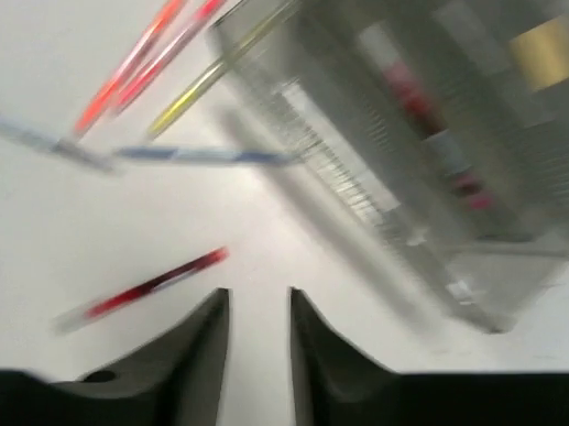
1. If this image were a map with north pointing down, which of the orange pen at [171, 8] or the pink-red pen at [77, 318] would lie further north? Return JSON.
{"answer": "the pink-red pen"}
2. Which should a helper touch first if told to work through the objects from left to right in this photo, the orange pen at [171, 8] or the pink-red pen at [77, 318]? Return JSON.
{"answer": "the pink-red pen"}
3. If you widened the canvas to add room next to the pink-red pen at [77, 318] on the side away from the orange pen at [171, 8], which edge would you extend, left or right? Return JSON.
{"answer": "left"}
